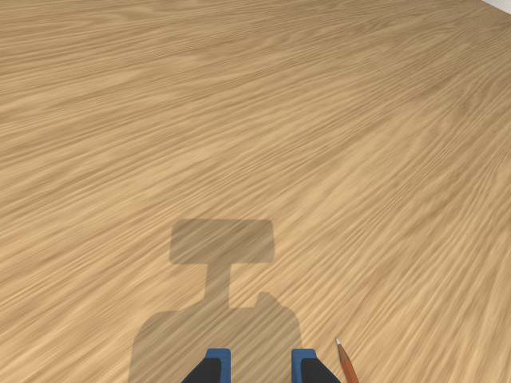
How far to the side of the end effector does the spot at pixel x=403, y=251 lie?
(a) 125 millimeters right (b) 125 millimeters left
-> a
by how far is the spot at pixel x=366, y=116 above or below the gripper axis in the wrist cam image
(a) 141 millimeters down (b) 141 millimeters up
-> b
relative position of the spot at pixel x=125, y=245 wrt fingertips in gripper coords
(a) 97 millimeters right, 16 millimeters up and 124 millimeters forward (b) 97 millimeters left, 16 millimeters up and 124 millimeters forward
-> b
Along the gripper's forward direction, how far do the fingertips have left to the spot at pixel x=366, y=116?
(a) 304 millimeters (b) 163 millimeters (c) 567 millimeters
-> a
Is the spot at pixel x=366, y=116 further left than the gripper is?
(a) Yes (b) No
-> b
How far forward, along the gripper's axis, is the spot at pixel x=403, y=251 from the tips of the jaws?
(a) 278 millimeters (b) 176 millimeters
-> b
